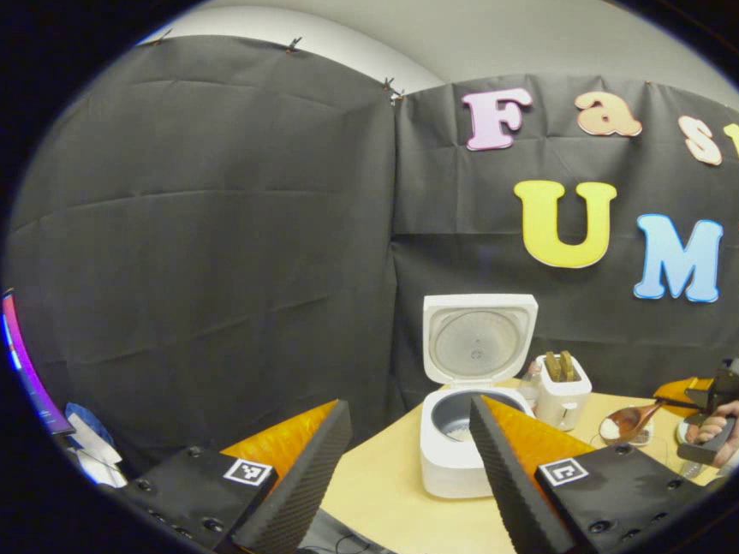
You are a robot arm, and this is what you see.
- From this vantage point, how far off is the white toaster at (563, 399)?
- 484 mm.
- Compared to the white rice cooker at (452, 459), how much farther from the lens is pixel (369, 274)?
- 797 mm.
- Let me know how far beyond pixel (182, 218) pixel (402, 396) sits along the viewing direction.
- 656 mm.
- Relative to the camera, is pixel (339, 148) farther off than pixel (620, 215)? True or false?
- True.
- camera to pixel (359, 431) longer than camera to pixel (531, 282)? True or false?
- True.
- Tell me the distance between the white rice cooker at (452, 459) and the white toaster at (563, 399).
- 376 mm.
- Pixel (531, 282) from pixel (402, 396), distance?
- 891 mm.
